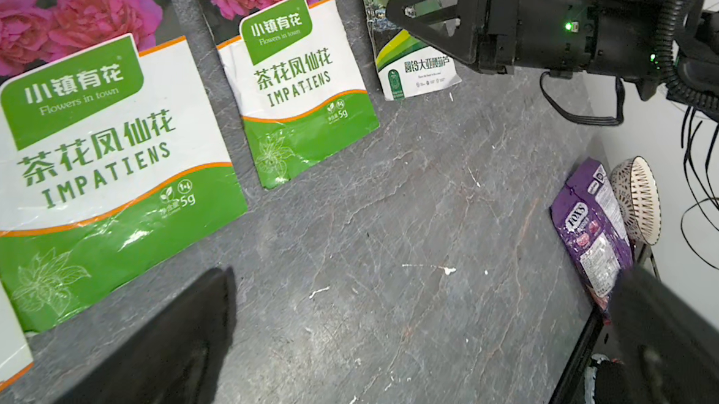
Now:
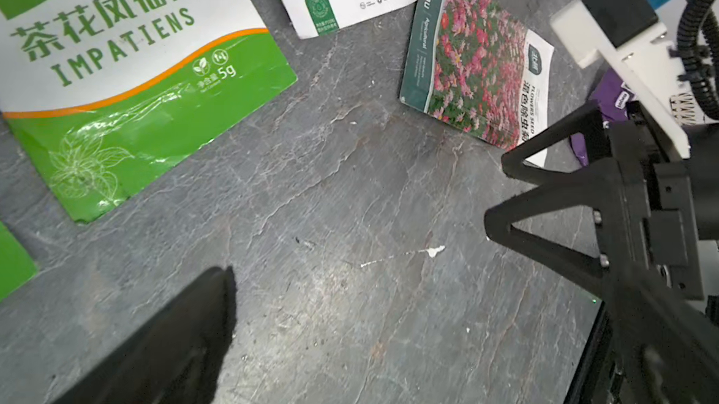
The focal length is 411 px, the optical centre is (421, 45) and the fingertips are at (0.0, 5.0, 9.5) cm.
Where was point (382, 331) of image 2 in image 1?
[411, 318]
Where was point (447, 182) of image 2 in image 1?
[461, 221]
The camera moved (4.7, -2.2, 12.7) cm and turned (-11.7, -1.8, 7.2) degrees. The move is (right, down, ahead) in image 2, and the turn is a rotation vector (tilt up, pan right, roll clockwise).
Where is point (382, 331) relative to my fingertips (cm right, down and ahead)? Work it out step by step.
Same point in image 1: (411, 318)
Lens distortion: small
Without the rotation = (411, 318) rotated by (11.7, 1.8, -7.2) degrees = (450, 209)
Shift in y = 209 - 331 = -122 px
Pixels from centre = 209 - 45 = 164 px
Depth = (focal length × move down - pixels from centre × move ahead) / shift = (411 × (-2.2) - 164 × 12.7) / (-122) = (-904.2 - 2082.8) / (-122) = -2987 / (-122) = 24.5 cm
Right of the camera ≈ -2.3 cm
Down from the camera ≈ 16.0 cm
From the fingertips = (right, down, depth) - fingertips = (-2.3, 16.0, 24.5) - (0.0, 5.0, 9.5) = (-2.3, 11.0, 15.0) cm
Between the fingers? no
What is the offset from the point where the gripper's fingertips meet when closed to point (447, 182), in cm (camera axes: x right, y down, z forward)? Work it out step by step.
Same point in image 1: (461, 221)
Lens distortion: small, but non-square pixels can throw off triangulation
Estimated depth ≈ 29.2 cm
Right of the camera ≈ 1.9 cm
Down from the camera ≈ 9.1 cm
From the fingertips = (right, down, depth) - fingertips = (1.9, 9.1, 29.2) - (0.0, 5.0, 9.5) = (1.9, 4.1, 19.7) cm
Between the fingers? no
